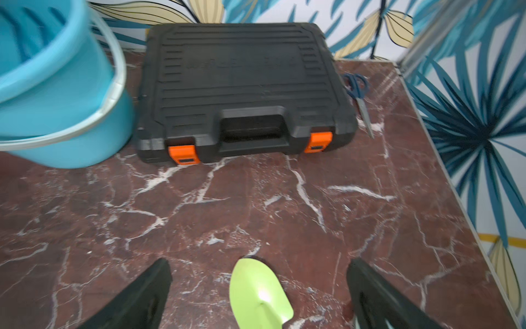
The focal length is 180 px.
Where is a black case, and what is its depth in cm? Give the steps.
Position in the image: (242, 87)
Edge pixels: (139, 93), (345, 92)
Span in the image = √((345 - 139)² + (93 - 92)²) = 206 px
Physical span ≈ 35.1 cm
Distance from the camera = focal length · physical span / span in the image = 180 · 35.1 / 206 = 30.7 cm
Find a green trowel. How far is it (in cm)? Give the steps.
Position in the image: (262, 309)
Edge pixels: (230, 306), (280, 285)
Span in the image = √((280 - 230)² + (306 - 285)²) = 54 px
Physical span ≈ 7.4 cm
Distance from the camera = focal length · physical span / span in the image = 180 · 7.4 / 54 = 24.7 cm
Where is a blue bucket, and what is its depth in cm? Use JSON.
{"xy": [66, 108], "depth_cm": 21.7}
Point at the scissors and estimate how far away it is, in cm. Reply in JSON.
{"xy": [357, 91], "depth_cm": 43.2}
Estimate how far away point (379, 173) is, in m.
0.364
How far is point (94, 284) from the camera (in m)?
0.258
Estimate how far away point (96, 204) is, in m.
0.299
